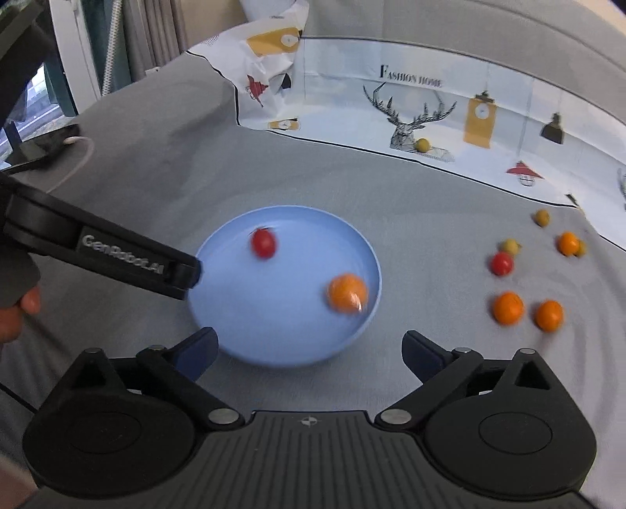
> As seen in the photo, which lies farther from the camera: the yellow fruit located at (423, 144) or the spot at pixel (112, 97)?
The more distant is the yellow fruit located at (423, 144).
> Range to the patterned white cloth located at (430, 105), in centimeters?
About 48.9 centimeters.
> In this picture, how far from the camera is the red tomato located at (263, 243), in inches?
It's about 12.3 inches away.
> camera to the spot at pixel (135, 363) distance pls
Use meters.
Its depth is about 0.079 meters.
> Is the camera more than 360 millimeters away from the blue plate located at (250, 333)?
no
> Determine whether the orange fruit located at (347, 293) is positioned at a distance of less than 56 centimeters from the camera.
yes
